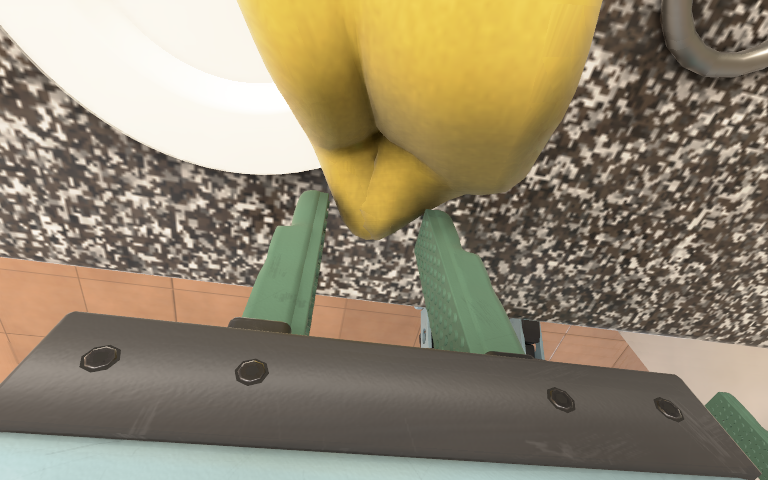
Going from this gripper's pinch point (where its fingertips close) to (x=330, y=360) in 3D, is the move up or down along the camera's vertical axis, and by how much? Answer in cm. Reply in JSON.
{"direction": "down", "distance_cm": 2.6}

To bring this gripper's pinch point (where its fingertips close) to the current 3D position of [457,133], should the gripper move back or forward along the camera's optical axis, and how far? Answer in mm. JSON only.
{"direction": "back", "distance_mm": 53}

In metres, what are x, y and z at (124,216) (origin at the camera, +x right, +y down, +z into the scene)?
(-0.182, -0.016, 0.267)

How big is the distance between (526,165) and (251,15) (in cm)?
8.5

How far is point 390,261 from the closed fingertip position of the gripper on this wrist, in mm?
149

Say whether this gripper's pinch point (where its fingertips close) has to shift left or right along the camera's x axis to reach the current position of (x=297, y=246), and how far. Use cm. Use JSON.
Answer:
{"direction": "left", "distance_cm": 2.0}

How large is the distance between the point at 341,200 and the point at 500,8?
3.28 inches

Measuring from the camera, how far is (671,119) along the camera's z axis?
0.251 metres

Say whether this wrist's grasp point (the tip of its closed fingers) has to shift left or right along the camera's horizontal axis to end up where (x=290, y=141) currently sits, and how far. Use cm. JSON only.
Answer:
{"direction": "left", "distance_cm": 5.2}

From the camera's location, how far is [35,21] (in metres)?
0.191

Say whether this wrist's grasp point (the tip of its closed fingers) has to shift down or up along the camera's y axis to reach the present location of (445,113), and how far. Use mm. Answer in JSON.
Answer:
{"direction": "up", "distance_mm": 24}

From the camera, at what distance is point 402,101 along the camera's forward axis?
98 millimetres

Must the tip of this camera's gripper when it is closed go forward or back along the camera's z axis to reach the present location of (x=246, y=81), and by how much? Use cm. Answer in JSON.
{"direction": "forward", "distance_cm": 6.8}

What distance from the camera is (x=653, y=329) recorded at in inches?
14.00

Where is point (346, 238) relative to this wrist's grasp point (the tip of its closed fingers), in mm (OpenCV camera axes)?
(-24, 6, 134)

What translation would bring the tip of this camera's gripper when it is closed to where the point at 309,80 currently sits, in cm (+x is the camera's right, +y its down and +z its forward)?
(-1.5, -3.4, -5.5)

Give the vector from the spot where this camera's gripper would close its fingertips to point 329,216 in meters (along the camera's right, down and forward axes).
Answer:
(-0.035, -0.010, 0.123)

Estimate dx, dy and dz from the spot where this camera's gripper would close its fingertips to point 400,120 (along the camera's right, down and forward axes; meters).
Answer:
(0.009, -0.027, -0.045)

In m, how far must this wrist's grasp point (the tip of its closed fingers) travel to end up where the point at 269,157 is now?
0.113

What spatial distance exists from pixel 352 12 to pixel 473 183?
6.4cm
